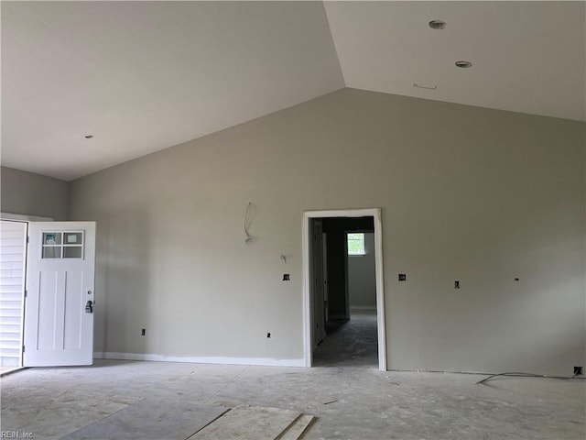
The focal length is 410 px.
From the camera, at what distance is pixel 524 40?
3531 mm

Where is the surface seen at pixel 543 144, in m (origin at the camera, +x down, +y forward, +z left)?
(-0.93, 5.11, -3.09)

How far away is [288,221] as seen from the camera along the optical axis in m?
5.71

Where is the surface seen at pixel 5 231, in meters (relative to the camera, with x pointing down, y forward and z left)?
(0.16, 5.96, 4.13)

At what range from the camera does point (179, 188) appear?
20.1ft

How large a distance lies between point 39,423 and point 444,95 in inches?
217

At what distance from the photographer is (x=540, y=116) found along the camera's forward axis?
5109 mm

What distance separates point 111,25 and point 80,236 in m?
3.58

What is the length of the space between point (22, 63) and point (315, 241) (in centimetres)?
428

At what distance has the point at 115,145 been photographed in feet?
18.2

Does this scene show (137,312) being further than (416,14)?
Yes

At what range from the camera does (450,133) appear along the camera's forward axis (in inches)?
211

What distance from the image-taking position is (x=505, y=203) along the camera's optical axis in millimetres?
5168

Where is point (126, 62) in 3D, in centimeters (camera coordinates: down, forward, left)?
(-142, 376, 151)

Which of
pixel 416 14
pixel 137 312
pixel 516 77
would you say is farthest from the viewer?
pixel 137 312

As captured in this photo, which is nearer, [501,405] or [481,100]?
[501,405]

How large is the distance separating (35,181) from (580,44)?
6.57 m

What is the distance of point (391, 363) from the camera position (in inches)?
207

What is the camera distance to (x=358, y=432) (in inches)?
134

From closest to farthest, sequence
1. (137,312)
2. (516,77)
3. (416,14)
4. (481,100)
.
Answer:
(416,14), (516,77), (481,100), (137,312)

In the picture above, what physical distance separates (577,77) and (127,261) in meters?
5.98

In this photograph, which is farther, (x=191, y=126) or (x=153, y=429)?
(x=191, y=126)

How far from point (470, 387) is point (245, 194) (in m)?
3.67
